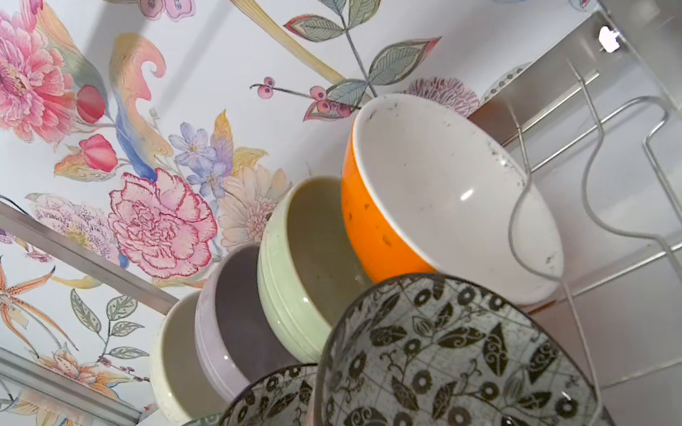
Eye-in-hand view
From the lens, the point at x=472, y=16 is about 37 cm away.
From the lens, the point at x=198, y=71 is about 41 cm away.
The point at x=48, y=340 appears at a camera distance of 68 cm.
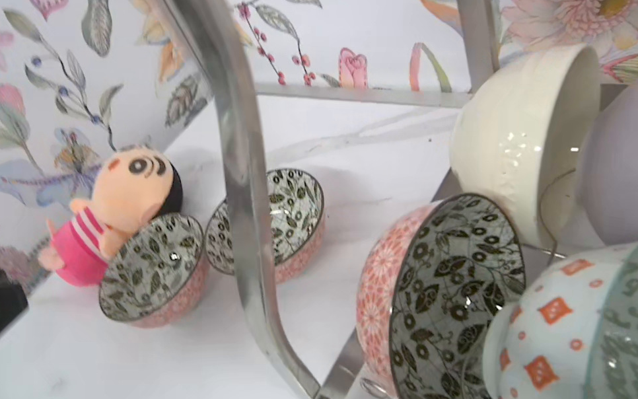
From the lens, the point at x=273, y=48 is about 66 cm away.
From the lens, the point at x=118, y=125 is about 66 cm away.
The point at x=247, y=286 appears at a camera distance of 21 cm.
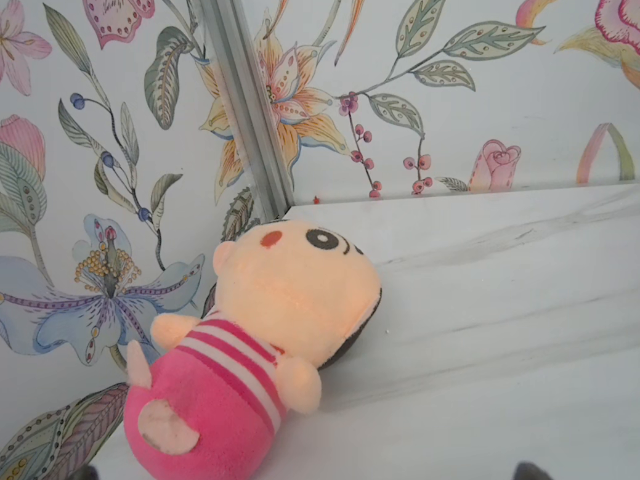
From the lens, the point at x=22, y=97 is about 30 cm away.
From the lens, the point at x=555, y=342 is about 26 cm away.
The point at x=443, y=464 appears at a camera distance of 21 cm.
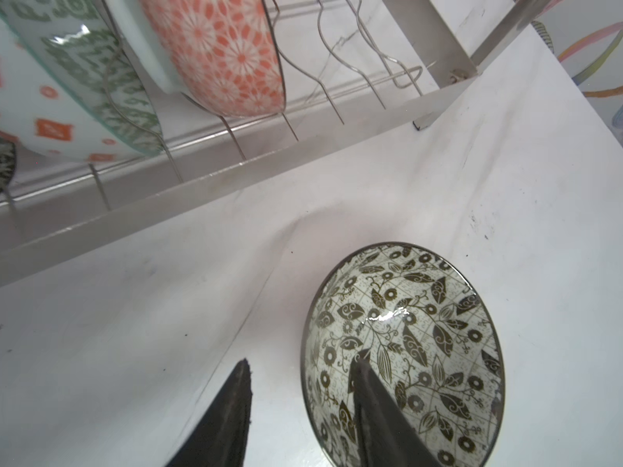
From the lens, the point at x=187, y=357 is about 16 cm away.
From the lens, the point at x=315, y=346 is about 16 cm away.
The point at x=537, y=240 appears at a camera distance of 26 cm.
